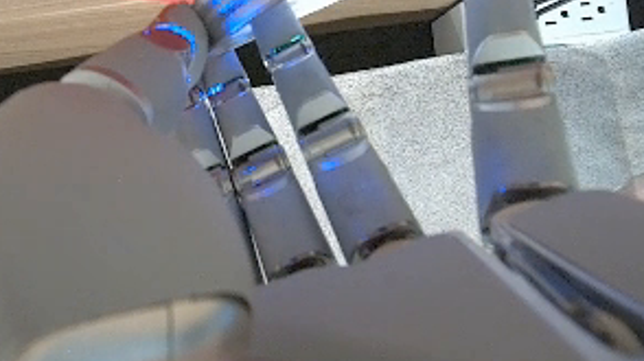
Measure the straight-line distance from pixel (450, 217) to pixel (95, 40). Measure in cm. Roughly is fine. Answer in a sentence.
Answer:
Measured point to point, pixel (450, 217) and pixel (95, 40) are 36 centimeters apart.
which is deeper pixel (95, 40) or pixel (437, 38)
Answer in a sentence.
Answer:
For pixel (95, 40) versus pixel (437, 38), the deeper object is pixel (437, 38).
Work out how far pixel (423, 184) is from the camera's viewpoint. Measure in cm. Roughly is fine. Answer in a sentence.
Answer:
Pixel (423, 184) has a depth from the camera of 49 centimeters.
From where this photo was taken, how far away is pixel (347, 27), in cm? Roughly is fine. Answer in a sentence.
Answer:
Seen from the camera, pixel (347, 27) lies at a depth of 53 centimeters.
